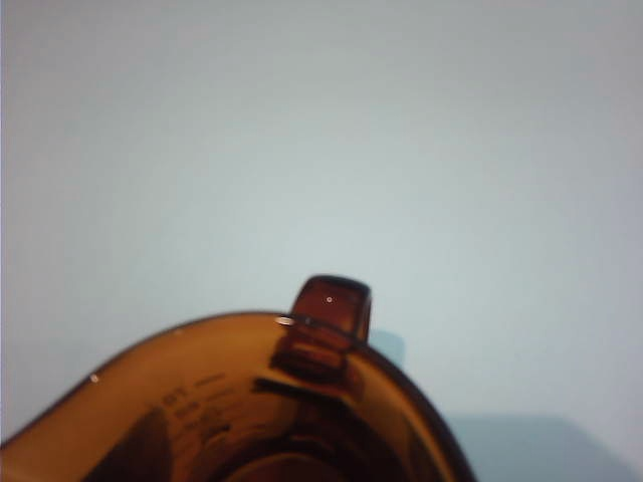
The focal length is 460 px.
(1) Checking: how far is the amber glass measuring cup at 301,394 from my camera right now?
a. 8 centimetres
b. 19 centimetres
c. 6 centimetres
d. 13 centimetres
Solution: a. 8 centimetres
